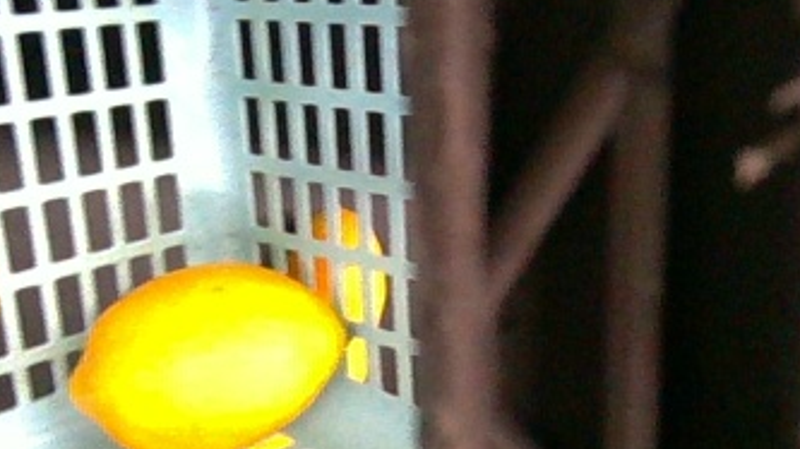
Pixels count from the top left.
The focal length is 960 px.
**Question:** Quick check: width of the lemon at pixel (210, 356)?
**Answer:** ~7.5 centimeters

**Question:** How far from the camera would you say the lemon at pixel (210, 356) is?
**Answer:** ~30.5 centimeters

